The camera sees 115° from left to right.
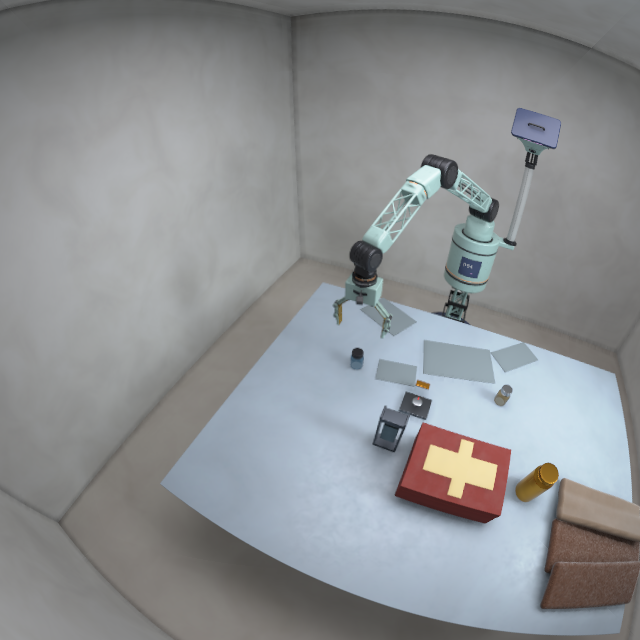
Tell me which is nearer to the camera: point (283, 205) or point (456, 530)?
point (456, 530)

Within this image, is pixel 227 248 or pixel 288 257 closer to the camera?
pixel 227 248

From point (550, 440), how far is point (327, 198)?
2690mm

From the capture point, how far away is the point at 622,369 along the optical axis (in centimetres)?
209.6

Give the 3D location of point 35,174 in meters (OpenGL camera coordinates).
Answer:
(-1.241, 0.635, -0.885)

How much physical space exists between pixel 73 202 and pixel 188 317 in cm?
120.1

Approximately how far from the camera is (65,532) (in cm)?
123.7

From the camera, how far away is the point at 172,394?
213.7 centimetres

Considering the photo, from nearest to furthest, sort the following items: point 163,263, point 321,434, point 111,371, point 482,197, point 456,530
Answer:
point 456,530 → point 321,434 → point 482,197 → point 111,371 → point 163,263

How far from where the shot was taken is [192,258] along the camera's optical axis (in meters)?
2.04

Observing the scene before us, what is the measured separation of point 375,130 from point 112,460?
10.528ft

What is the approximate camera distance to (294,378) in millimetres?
1369

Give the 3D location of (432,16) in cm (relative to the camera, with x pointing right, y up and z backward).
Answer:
(82.9, 223.6, -147.0)

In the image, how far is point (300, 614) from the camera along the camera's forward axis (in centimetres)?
109.6

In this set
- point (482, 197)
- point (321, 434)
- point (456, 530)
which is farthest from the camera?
point (482, 197)

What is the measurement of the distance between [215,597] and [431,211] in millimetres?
3146

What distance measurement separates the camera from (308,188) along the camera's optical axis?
2.94 m

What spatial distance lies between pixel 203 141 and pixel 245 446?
1812 mm

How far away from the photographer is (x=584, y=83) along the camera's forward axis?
1.25m

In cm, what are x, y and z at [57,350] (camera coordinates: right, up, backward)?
(-135.7, -15.8, -124.6)

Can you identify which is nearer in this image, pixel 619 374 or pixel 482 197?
pixel 482 197

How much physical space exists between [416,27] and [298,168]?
1725 millimetres

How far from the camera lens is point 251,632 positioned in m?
1.00
